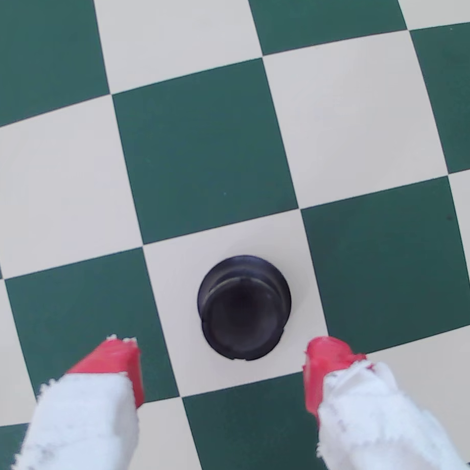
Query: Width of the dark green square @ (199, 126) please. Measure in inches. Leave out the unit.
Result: 1.4
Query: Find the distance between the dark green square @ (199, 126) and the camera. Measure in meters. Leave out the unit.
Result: 0.146
